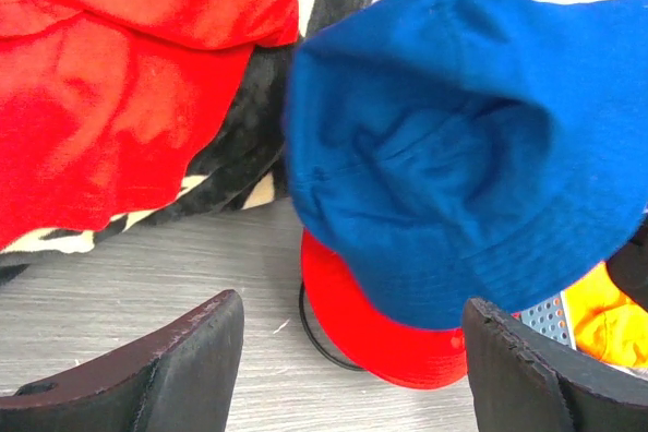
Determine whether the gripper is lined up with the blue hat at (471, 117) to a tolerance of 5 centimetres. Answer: No
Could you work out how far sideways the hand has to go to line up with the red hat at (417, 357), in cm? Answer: Best guess: 5.7 centimetres right.
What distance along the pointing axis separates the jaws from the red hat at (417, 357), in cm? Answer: 11.7 centimetres along the approach axis.
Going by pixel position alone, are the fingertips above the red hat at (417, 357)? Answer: Yes.
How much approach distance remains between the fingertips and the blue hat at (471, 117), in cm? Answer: About 13.3 centimetres, forward only.
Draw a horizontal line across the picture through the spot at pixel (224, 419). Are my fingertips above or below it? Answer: In the picture, the fingertips are above the spot at pixel (224, 419).
